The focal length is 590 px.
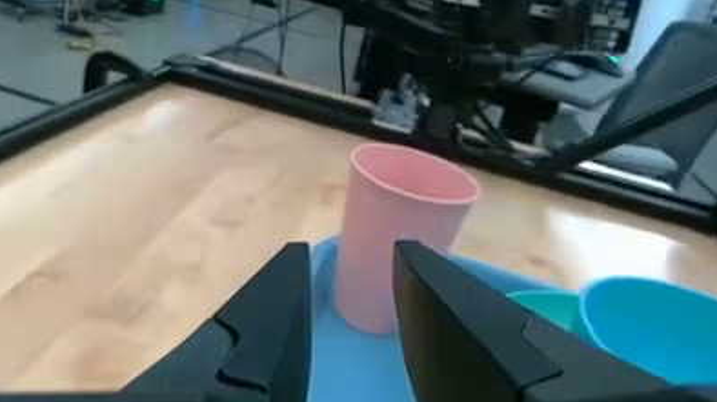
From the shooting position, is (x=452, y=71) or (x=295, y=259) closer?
(x=295, y=259)

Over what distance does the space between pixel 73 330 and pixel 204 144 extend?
0.31 meters

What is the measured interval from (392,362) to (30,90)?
3110 millimetres

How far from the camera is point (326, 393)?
13.44 inches

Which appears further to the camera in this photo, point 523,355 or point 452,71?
point 452,71

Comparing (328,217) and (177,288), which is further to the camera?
(328,217)

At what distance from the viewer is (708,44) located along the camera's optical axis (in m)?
1.90

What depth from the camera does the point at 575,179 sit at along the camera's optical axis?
773mm

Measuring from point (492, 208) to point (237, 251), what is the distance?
32.0cm

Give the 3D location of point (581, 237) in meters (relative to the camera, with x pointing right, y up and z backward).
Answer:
(0.232, -0.037, -0.652)

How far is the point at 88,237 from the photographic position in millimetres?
406

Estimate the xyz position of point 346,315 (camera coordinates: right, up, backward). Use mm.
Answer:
(-9, -76, -404)

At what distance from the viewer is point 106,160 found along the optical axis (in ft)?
1.70

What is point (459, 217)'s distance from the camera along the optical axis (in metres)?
0.37

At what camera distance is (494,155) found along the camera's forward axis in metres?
0.77

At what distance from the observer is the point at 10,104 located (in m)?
2.67

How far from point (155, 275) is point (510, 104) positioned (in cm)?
84.0
